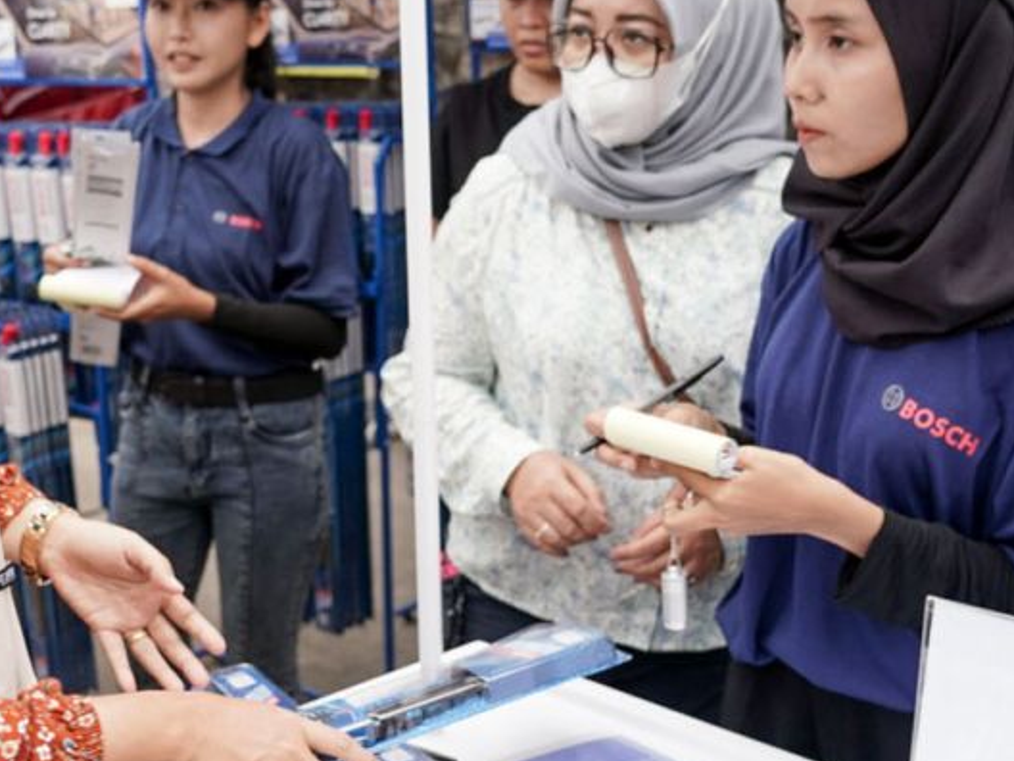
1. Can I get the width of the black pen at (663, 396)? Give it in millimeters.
Around 10mm, I'd say.
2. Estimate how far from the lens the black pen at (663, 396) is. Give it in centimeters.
Roughly 116.0cm from the viewpoint.
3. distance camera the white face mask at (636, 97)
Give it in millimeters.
It's roughly 1279mm from the lens.
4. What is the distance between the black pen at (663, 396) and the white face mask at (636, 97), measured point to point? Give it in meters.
Roughly 0.265m.
